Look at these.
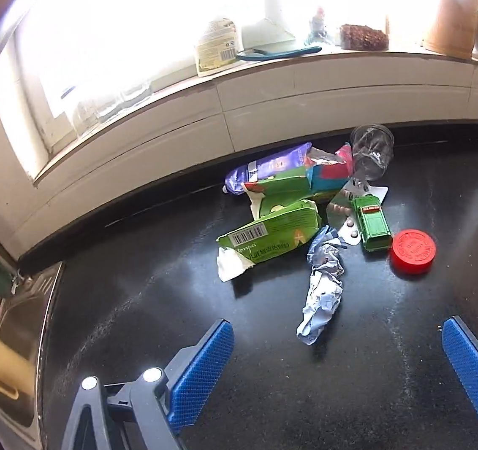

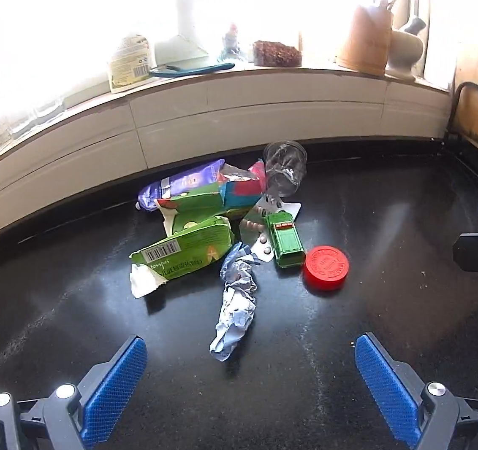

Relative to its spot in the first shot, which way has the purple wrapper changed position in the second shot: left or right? left
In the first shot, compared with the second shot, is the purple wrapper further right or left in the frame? right
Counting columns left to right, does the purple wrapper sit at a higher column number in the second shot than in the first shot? no
